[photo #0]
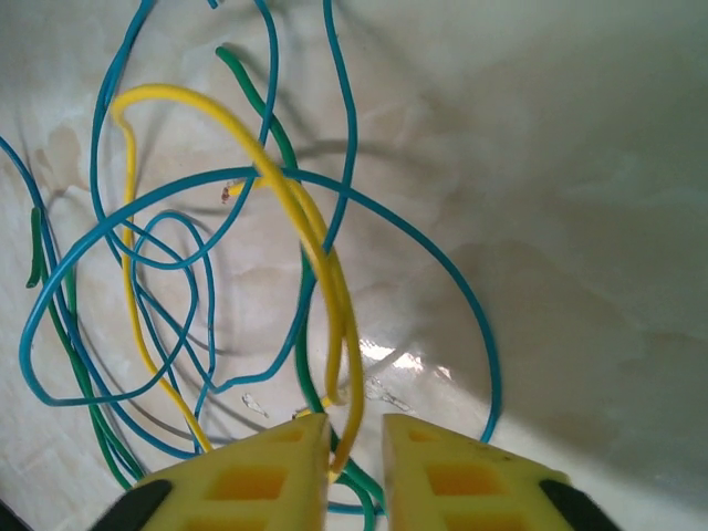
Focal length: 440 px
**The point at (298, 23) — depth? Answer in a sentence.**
The estimated depth of the point at (298, 23) from the camera is 102 mm.

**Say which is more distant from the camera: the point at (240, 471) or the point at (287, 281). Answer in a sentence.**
Between the point at (240, 471) and the point at (287, 281), the object deeper in the scene is the point at (287, 281).

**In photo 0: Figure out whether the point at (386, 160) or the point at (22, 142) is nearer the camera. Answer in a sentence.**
Depth-wise, of the point at (22, 142) and the point at (386, 160), the nearer is the point at (386, 160).

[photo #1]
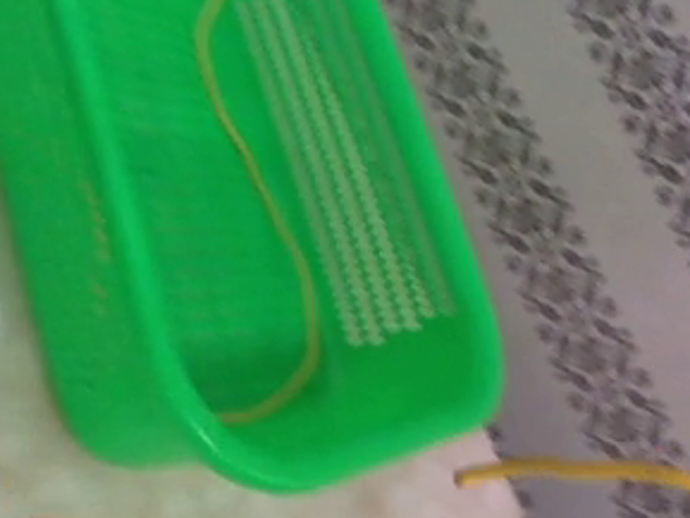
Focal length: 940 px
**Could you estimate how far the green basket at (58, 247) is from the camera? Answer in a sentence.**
The camera is separated from the green basket at (58, 247) by 387 mm.

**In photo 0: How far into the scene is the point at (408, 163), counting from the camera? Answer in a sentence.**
The depth of the point at (408, 163) is 96 mm.

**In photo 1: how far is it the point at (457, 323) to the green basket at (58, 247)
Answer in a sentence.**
Taking depth into account, the point at (457, 323) and the green basket at (58, 247) are 233 mm apart.

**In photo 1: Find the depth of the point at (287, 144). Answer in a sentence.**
The distance between the lens and the point at (287, 144) is 587 mm.

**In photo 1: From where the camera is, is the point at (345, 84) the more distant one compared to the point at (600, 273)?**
no

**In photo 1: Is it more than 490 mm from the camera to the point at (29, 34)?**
no

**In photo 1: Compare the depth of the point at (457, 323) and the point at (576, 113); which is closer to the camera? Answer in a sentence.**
Looking at the point at (457, 323) and the point at (576, 113), what sits nearer the lens is the point at (457, 323).

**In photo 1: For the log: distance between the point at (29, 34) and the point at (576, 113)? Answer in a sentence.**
distance from the point at (29, 34) to the point at (576, 113) is roughly 431 mm

